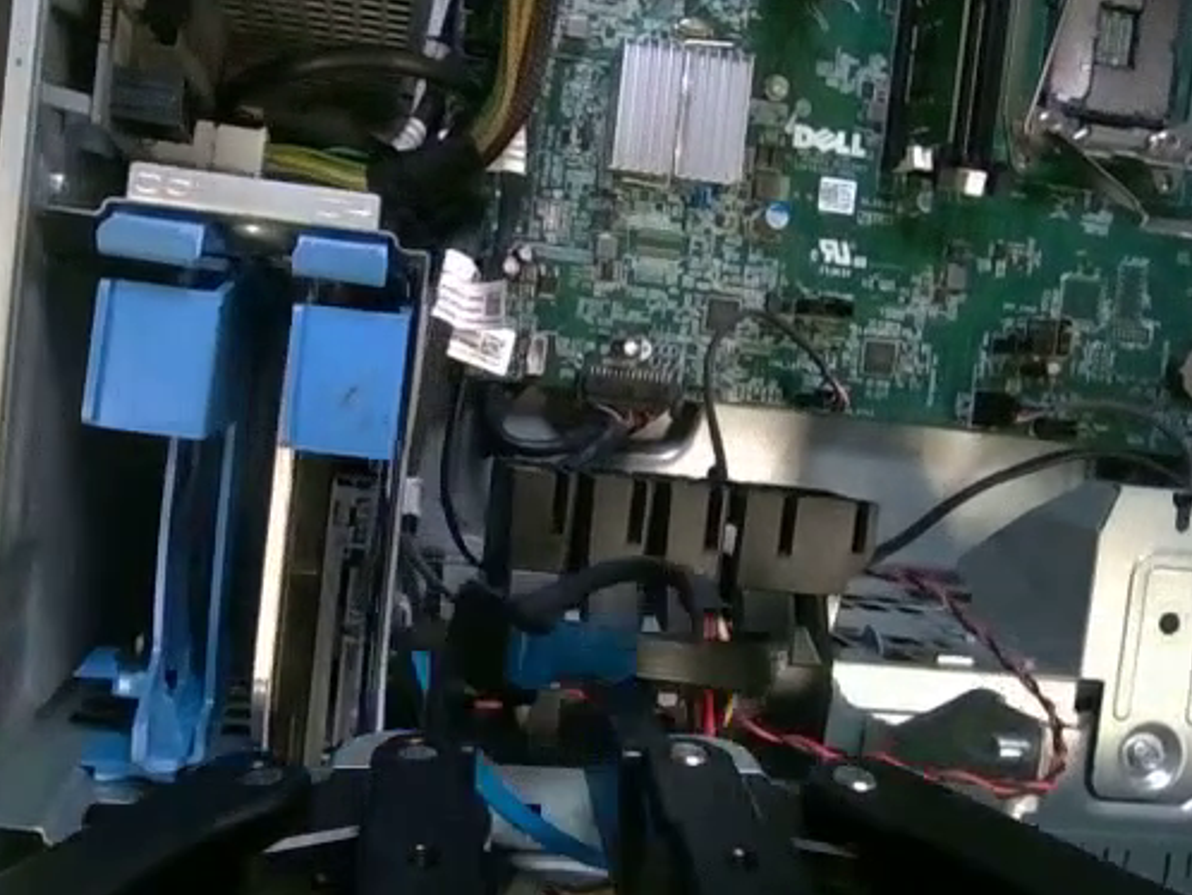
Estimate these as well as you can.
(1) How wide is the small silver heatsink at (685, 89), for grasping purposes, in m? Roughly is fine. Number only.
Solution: 0.04
